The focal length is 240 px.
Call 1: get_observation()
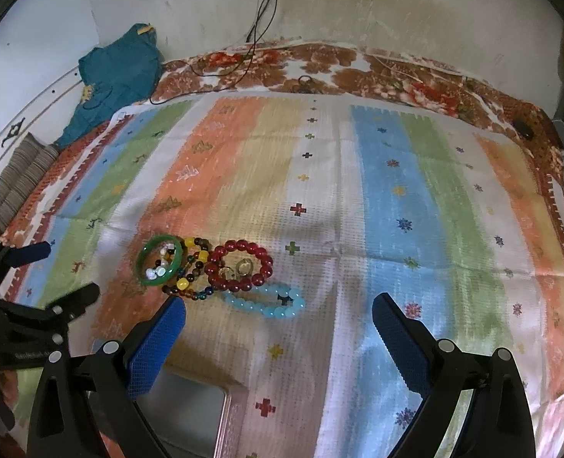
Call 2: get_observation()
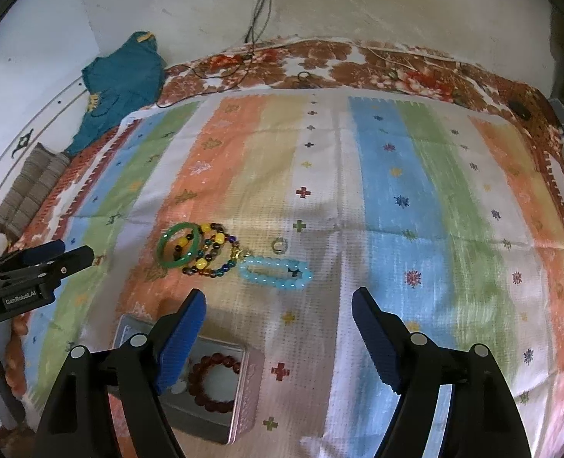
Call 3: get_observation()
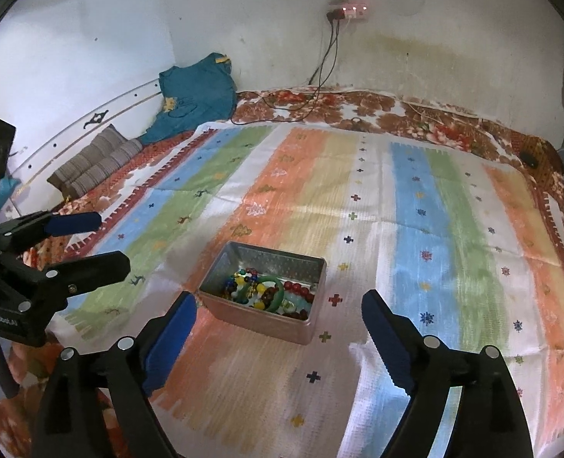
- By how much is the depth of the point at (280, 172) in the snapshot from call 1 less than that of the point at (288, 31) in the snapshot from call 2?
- 11.4 inches.
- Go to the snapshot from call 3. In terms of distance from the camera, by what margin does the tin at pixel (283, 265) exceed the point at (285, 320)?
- 3.4 inches.
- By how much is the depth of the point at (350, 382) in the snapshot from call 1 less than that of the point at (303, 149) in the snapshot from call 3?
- 17.6 inches.
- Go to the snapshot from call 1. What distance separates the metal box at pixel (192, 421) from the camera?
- 4.6 inches.
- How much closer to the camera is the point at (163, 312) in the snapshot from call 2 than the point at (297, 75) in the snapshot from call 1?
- 12.1 inches.
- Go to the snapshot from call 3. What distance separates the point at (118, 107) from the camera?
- 32.2 inches.
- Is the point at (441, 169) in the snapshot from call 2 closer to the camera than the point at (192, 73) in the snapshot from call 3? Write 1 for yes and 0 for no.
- 1
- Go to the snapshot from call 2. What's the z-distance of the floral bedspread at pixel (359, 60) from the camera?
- 22.2 inches.
